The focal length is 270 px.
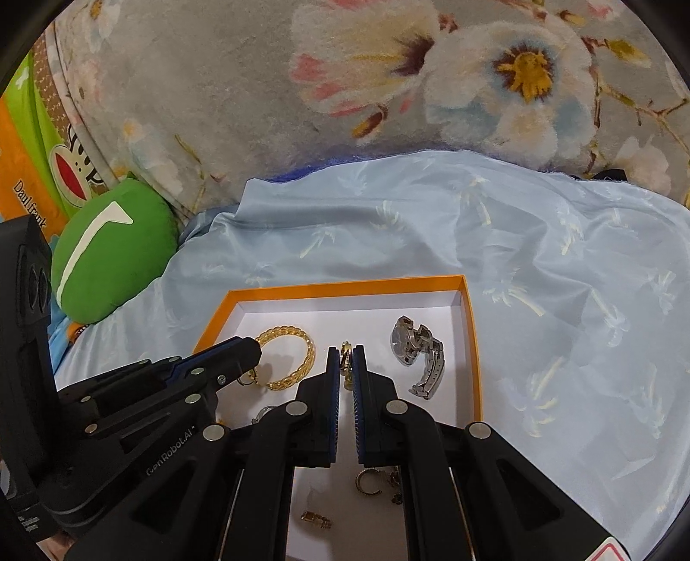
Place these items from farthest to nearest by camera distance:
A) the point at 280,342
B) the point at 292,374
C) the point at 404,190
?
the point at 404,190 > the point at 280,342 > the point at 292,374

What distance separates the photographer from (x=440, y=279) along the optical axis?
181mm

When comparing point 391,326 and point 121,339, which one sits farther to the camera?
point 121,339

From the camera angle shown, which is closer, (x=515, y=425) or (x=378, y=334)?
(x=515, y=425)

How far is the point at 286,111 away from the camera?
273 mm

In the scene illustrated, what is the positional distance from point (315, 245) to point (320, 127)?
155 mm

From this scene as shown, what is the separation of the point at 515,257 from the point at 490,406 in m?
0.12

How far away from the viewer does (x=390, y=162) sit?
10.77 inches

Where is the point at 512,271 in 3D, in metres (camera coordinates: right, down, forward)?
(0.133, -0.015, 0.185)

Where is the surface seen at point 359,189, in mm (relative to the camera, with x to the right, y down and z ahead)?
(14, -109, 274)

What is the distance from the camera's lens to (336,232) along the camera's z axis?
27.6 cm

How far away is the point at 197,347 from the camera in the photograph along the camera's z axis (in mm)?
195

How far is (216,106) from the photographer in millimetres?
269

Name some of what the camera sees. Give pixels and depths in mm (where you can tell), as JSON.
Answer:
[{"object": "gold chain bangle", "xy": [298, 345]}, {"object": "orange-rimmed white tray", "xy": [345, 288], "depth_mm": 205}, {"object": "green cushion", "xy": [108, 250]}, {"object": "silver watch", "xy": [413, 350], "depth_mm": 166}, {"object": "small gold earring", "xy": [345, 352]}]

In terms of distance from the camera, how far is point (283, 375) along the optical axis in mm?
190

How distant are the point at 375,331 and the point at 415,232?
0.313ft

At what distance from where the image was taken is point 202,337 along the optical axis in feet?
0.66

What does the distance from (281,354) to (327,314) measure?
5.0 cm
